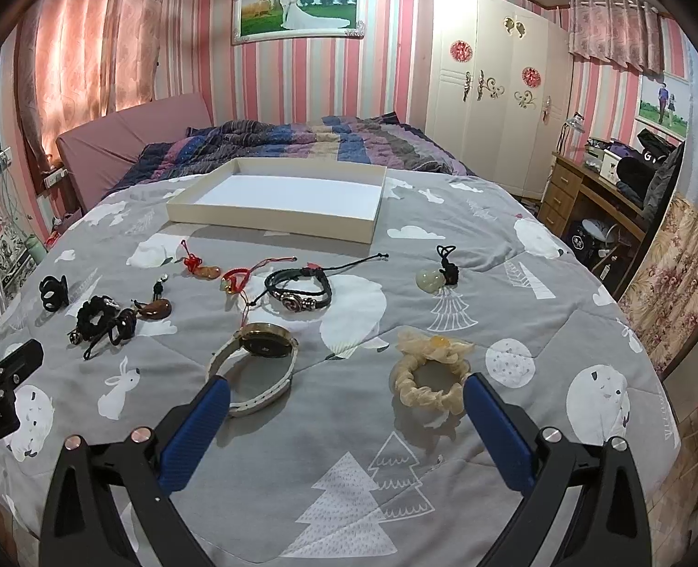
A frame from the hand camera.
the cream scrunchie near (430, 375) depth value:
21 centimeters
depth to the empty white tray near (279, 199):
45 centimeters
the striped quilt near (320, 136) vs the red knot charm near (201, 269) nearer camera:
The red knot charm
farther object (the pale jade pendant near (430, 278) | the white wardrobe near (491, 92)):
The white wardrobe
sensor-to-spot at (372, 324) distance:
26 centimeters
